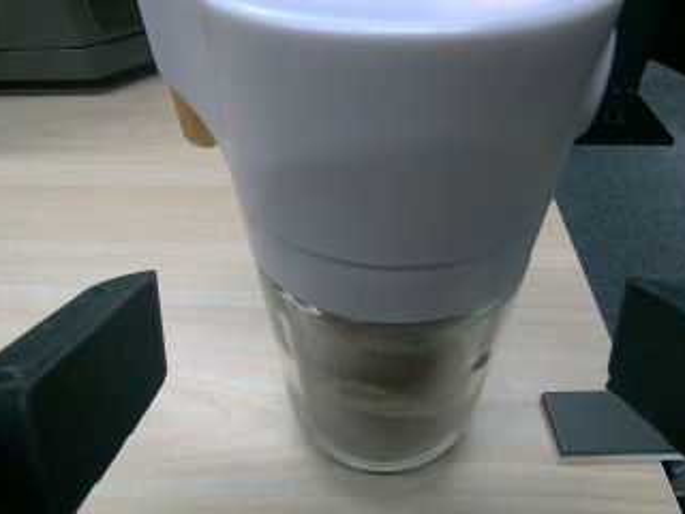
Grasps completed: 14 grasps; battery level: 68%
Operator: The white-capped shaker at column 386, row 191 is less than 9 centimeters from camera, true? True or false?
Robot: true
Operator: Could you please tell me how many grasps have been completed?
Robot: 14 grasps
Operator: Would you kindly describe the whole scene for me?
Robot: A clear container with a large white top and some dark, brownish-grey contents stands in the middle of a light wood-grain surface. Two dark gripper jaws reach in from the left and right, and a small flat dark grey piece lies near the right one. Dark objects and a patch of grey-blue floor can be seen in the background.
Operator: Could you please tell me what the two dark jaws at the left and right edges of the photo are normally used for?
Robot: They are normally used for gripping and holding objects.
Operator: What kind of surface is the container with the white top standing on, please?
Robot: It is standing on a light surface with a wood-grain pattern.
